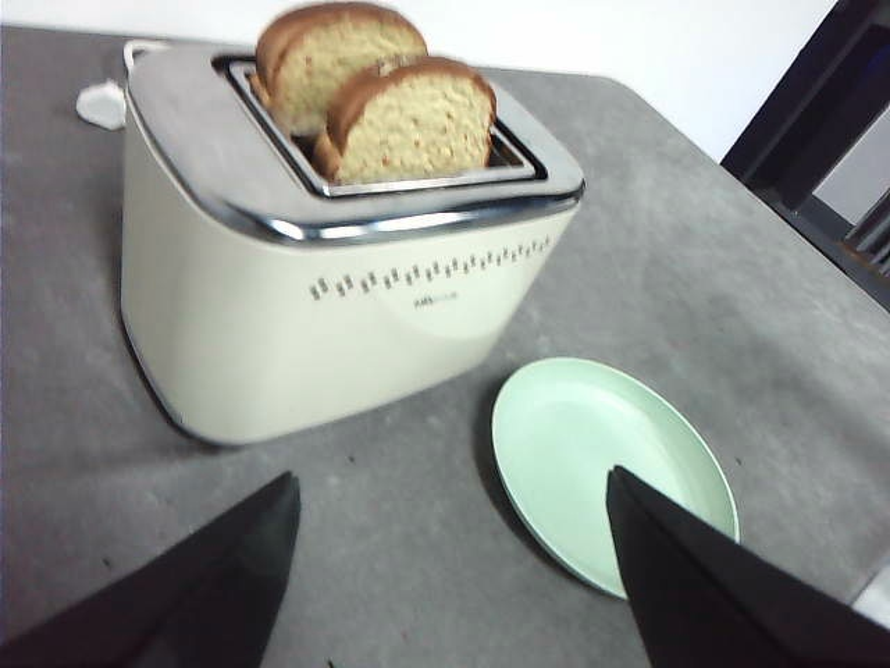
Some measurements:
what is distance of the bread at (413, 125) to the camera
No need to be exact. Answer: 33 cm
what is distance of the toaster at (321, 292) to the camera
No need to be exact. Answer: 30 cm
side-to-side offset of the toaster at (321, 292) from fingertips
No need to be exact. Answer: 6 cm to the left
To aim at the bread at (413, 125), where should the TCP go, across and up or down? No need to be exact. Answer: 2 cm to the left, 6 cm up
